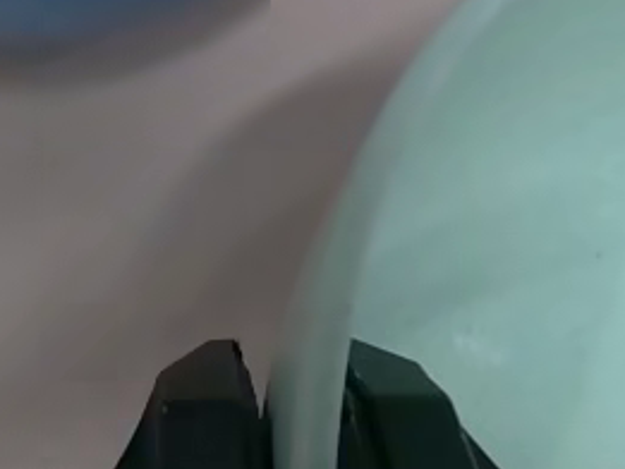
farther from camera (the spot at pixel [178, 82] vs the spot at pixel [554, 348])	the spot at pixel [178, 82]
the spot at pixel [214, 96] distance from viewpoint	0.163 m
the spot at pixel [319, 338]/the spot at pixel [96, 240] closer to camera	the spot at pixel [319, 338]
